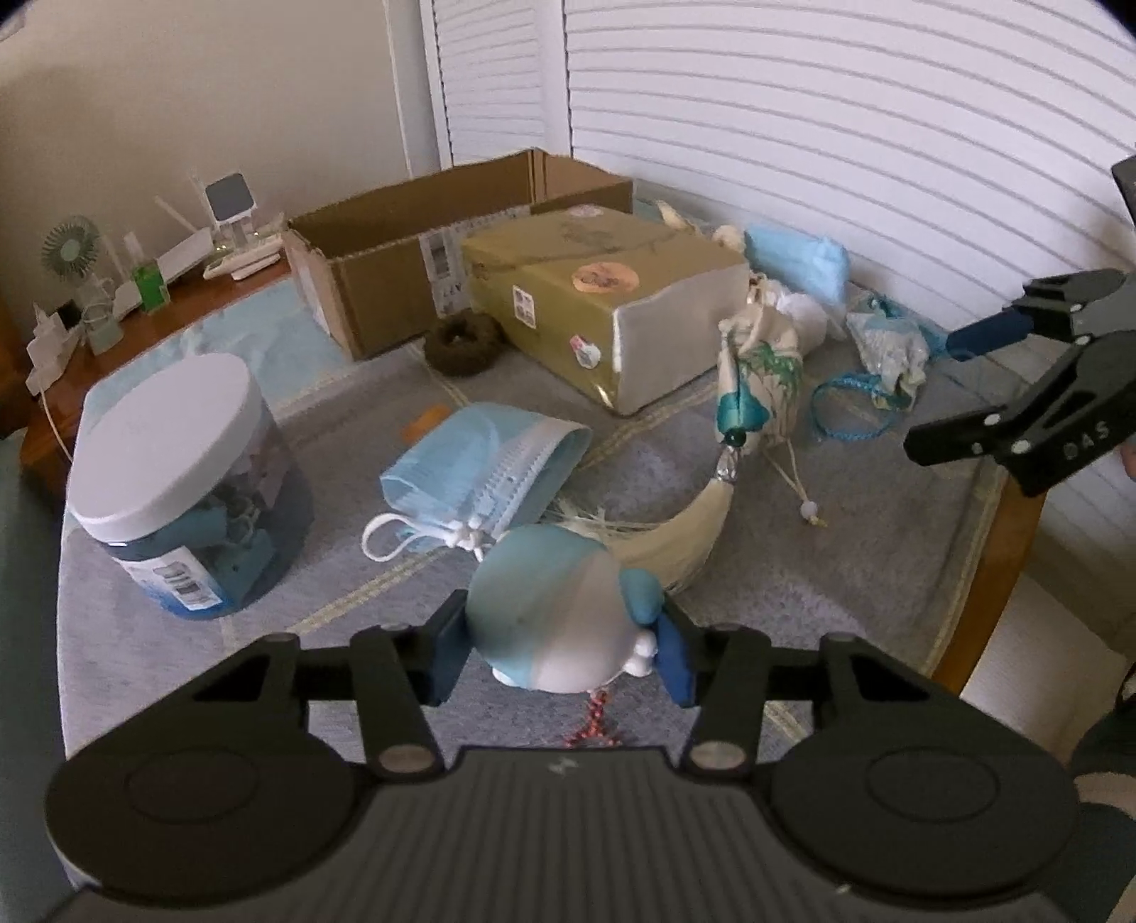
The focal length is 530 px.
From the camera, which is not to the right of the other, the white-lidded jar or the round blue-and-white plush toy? The white-lidded jar
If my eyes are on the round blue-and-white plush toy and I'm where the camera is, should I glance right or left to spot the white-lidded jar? Left
